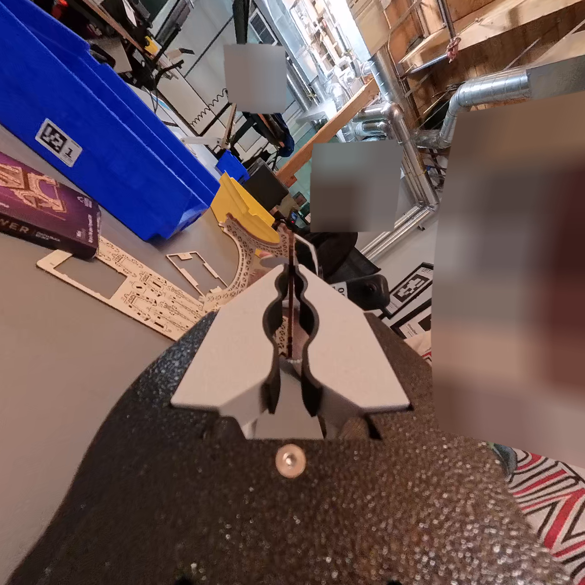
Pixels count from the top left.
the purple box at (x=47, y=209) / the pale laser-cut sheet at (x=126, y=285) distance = 9.1 centimeters
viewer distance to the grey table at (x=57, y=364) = 16.9 centimeters
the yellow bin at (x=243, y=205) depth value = 65.0 centimeters
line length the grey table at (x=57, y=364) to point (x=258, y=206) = 80.8 centimeters
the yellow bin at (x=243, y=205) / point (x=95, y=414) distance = 57.5 centimeters
